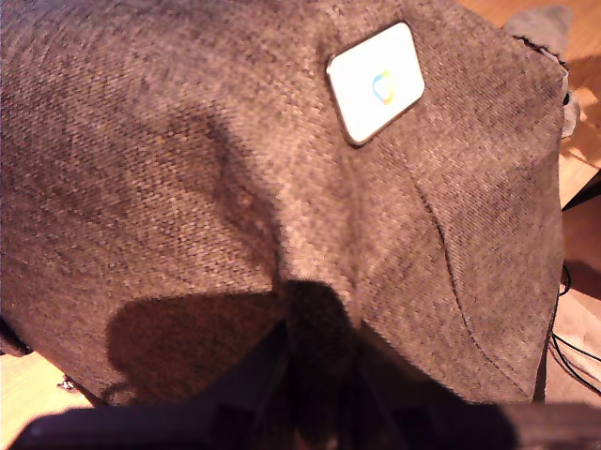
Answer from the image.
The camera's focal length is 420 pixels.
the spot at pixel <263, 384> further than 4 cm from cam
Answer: Yes
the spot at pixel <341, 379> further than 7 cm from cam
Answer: Yes
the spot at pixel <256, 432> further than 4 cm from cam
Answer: Yes
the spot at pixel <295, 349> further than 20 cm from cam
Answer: No
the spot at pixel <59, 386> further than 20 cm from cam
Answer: Yes
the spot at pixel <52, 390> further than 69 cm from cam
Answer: No
